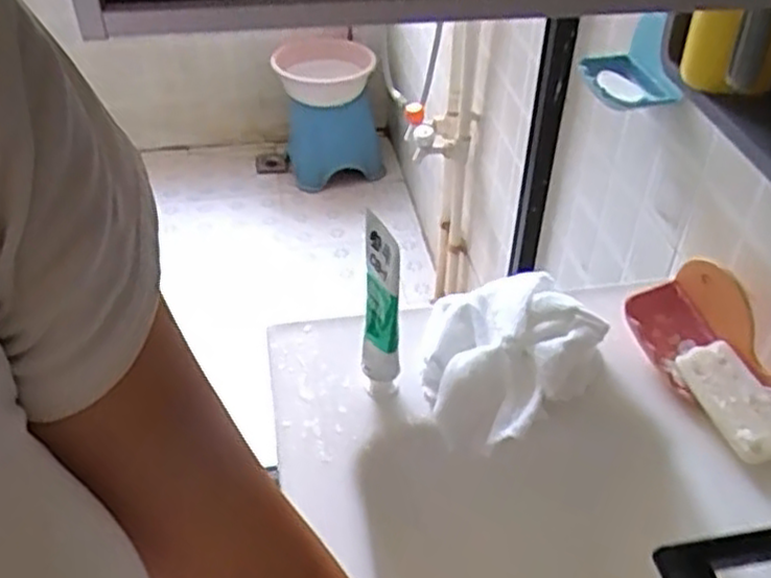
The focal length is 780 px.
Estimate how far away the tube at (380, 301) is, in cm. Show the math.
Edge pixels: (375, 214), (375, 395)
Actual size ≈ 16.0 cm
Size in the image = 395 − 214 = 181 px
Distance from the camera = focal length × actual size ÷ size in the image = 780 × 16.0 ÷ 181 = 69.0 cm
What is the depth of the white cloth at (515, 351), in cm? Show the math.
Edge pixels: (423, 361), (599, 361)
Actual size ≈ 17.1 cm
Size in the image = 599 − 423 = 176 px
Distance from the camera = focal length × actual size ÷ size in the image = 780 × 17.1 ÷ 176 = 75.8 cm
